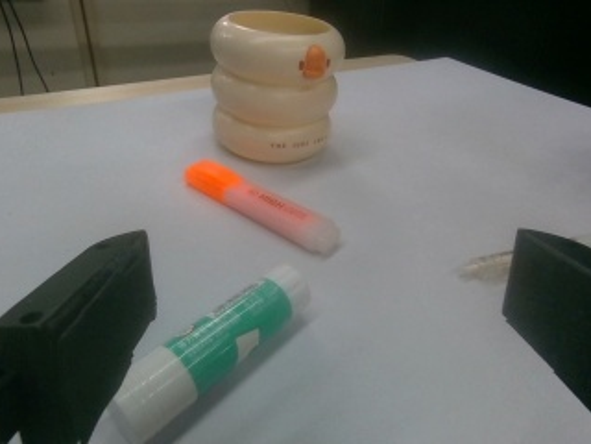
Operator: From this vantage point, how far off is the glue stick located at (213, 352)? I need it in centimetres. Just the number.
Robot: 16.0
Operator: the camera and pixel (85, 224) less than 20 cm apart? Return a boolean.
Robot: false
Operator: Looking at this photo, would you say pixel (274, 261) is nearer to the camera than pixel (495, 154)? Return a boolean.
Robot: true
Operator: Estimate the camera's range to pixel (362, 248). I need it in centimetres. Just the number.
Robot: 25.6
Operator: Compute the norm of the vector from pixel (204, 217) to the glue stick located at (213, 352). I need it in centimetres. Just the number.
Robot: 12.1
